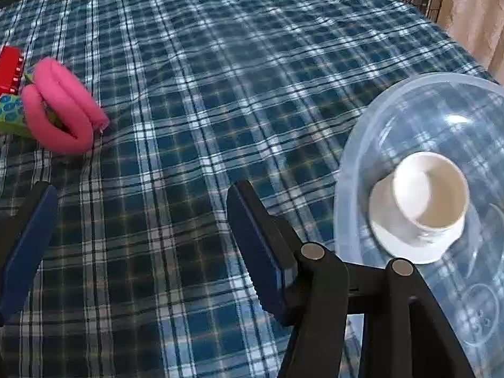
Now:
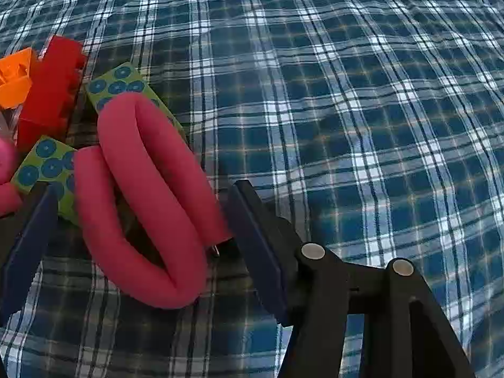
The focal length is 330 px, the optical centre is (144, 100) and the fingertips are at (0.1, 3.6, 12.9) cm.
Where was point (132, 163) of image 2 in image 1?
[52, 90]
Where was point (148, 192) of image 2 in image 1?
[61, 102]
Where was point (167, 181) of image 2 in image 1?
[71, 96]
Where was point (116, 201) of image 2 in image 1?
[45, 109]
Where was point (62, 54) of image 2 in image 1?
[9, 55]
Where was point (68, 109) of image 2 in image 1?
[15, 84]
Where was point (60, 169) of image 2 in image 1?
[14, 106]
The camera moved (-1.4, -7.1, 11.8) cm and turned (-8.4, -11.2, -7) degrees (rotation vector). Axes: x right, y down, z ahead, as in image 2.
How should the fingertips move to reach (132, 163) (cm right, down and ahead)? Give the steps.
Same point in image 1: (52, 90)
Lens distortion: small
Corrected for the turn = (52, 90) rotated by (8.4, 11.2, 7) degrees = (123, 35)
Parallax in y = 35 - 163 = -128 px
Pixels from centre = 35 - 100 = -65 px
Depth = (focal length * move down - pixels from centre * move ahead) / parallax = (330 * (-7.1) - (-65) * 11.8) / (-128) = (-2343 - (-767)) / (-128) = -1576 / (-128) = 12.3 cm
Right of the camera = (x - centre x) * depth / focal length = (132 - 144) * 12.3 / 330 = -0.4 cm
Down from the camera = (y - centre y) * depth / focal length = (163 - 100) * 12.3 / 330 = 2.3 cm
From the fingertips = (right, down, depth) - fingertips = (-0.4, 2.3, 12.3) - (0.1, 3.6, 12.9) = (-0.5, -1.3, -0.6) cm
Between the fingers? maybe
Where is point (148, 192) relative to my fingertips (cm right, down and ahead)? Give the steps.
Same point in image 1: (61, 102)
Lens distortion: small
Corrected for the turn = (61, 102) rotated by (8.4, 11.2, 7) degrees = (130, 48)
Parallax in y = 48 - 192 = -144 px
Pixels from centre = 48 - 100 = -52 px
Depth = (focal length * move down - pixels from centre * move ahead) / parallax = (330 * (-7.1) - (-52) * 11.8) / (-144) = (-2343 - (-613.6)) / (-144) = -1729.4 / (-144) = 12.0 cm
Right of the camera = (x - centre x) * depth / focal length = (148 - 144) * 12.0 / 330 = 0.1 cm
Down from the camera = (y - centre y) * depth / focal length = (192 - 100) * 12.0 / 330 = 3.3 cm
From the fingertips = (right, down, depth) - fingertips = (0.1, 3.3, 12.0) - (0.1, 3.6, 12.9) = (0.0, -0.3, -0.9) cm
Between the fingers? yes
